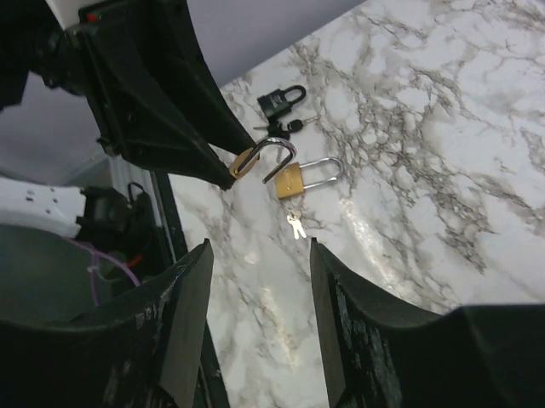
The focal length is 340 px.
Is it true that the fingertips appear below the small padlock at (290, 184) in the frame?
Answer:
Yes
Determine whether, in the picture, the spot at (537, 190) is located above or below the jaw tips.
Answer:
Above
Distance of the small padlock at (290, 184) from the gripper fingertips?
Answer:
About 39.9 cm
